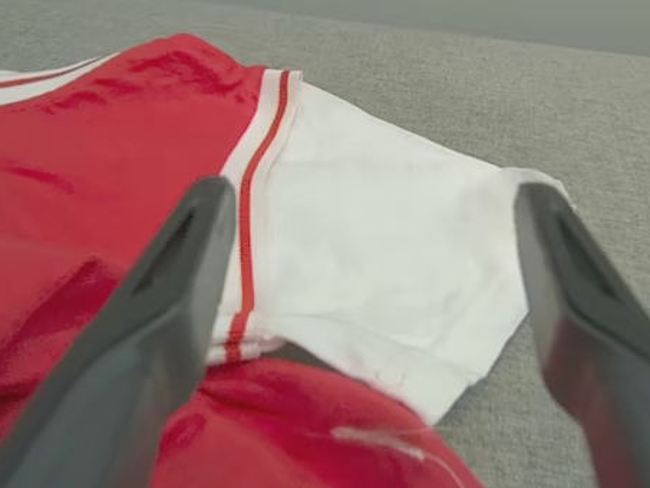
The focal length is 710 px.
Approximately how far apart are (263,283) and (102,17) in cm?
21.6

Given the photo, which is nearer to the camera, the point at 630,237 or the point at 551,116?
the point at 630,237

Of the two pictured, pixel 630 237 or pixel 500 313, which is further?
pixel 630 237

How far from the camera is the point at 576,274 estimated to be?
0.087 meters

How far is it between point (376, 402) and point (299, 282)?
0.072 metres

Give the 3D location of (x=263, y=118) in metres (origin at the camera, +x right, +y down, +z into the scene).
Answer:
(-0.024, -0.050, 0.276)

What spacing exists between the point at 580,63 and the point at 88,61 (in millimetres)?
249

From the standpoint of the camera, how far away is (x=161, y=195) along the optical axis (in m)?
0.236

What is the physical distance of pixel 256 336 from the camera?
0.177 meters

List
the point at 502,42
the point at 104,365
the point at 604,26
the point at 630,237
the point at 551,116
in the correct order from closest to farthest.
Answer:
the point at 104,365, the point at 630,237, the point at 551,116, the point at 502,42, the point at 604,26

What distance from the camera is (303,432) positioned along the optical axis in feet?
0.512

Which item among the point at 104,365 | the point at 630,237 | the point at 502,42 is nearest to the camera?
the point at 104,365

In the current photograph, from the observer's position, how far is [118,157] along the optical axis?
24.8 centimetres

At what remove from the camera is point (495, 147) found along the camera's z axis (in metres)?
0.289

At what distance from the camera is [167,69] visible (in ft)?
0.921

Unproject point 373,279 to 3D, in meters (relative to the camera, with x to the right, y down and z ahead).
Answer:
(0.016, 0.011, 0.227)

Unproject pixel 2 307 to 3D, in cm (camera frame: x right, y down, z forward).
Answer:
(-6.4, 1.2, 14.6)

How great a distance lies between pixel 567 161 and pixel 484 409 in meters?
0.129

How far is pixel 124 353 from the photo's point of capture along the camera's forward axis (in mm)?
79

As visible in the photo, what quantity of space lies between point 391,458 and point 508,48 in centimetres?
29.2

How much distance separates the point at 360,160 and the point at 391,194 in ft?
0.072

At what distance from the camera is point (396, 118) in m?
0.299

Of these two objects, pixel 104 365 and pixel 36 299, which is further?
pixel 36 299
